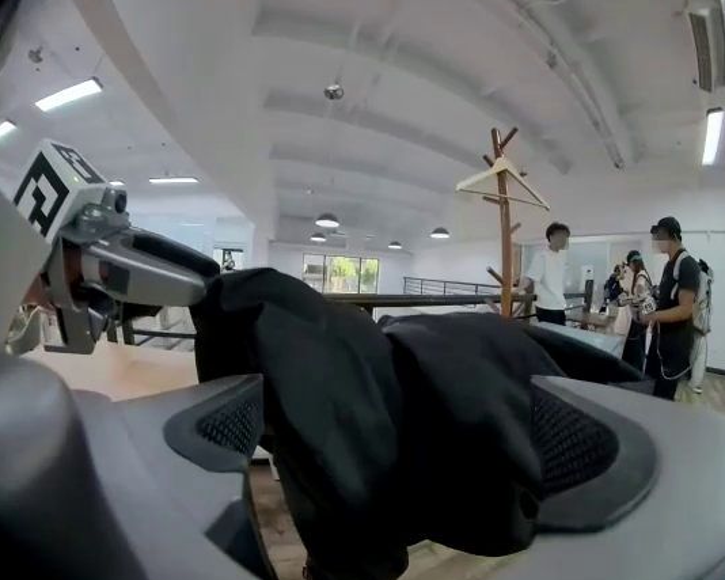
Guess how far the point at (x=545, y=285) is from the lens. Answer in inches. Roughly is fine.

64 in.

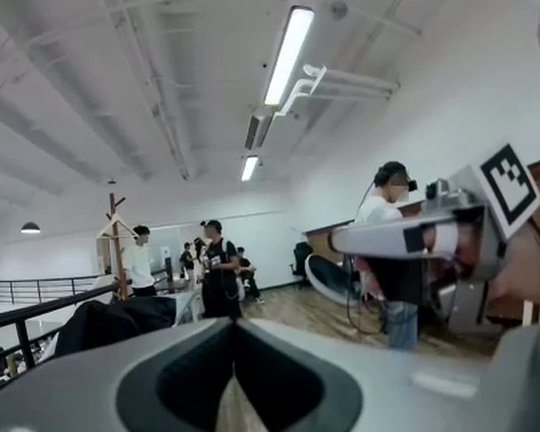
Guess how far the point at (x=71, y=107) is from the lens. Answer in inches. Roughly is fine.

71 in.

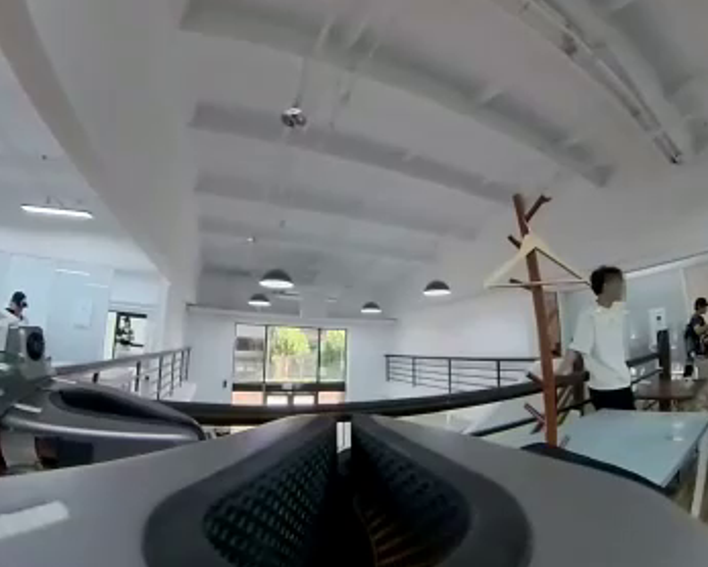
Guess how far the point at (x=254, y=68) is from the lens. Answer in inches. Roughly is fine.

96 in.

